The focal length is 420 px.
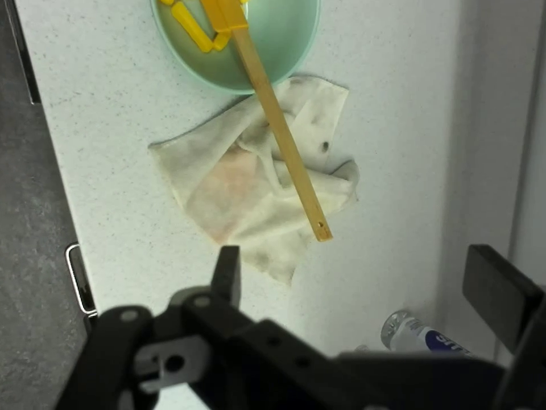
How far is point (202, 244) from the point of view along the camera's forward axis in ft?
1.702

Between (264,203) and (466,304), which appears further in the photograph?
(466,304)

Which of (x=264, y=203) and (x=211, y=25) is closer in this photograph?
(x=211, y=25)

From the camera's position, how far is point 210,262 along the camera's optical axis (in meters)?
0.533

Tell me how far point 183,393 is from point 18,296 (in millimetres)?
938

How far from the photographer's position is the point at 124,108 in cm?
42.4

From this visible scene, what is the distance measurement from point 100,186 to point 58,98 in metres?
0.095

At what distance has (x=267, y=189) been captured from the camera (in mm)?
539

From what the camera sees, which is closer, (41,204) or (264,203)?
(264,203)

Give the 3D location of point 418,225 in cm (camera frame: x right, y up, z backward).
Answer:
(25.7, -3.7, -73.8)

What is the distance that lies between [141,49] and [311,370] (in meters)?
0.408

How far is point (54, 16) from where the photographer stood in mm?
373

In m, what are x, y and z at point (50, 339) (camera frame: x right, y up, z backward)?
(-0.721, -0.434, -1.345)

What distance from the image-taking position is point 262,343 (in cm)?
9.1

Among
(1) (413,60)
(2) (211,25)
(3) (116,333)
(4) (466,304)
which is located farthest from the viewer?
(4) (466,304)

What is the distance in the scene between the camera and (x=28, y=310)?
4.205 ft

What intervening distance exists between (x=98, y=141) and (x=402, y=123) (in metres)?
0.439

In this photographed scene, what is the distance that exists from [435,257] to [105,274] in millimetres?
596

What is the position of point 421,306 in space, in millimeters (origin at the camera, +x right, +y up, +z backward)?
(291, -200, -822)

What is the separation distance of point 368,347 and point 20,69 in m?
1.099

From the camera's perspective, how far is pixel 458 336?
849 millimetres

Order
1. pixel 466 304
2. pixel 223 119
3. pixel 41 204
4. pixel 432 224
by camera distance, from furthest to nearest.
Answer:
pixel 41 204 > pixel 466 304 > pixel 432 224 > pixel 223 119

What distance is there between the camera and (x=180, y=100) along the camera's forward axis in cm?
45.2
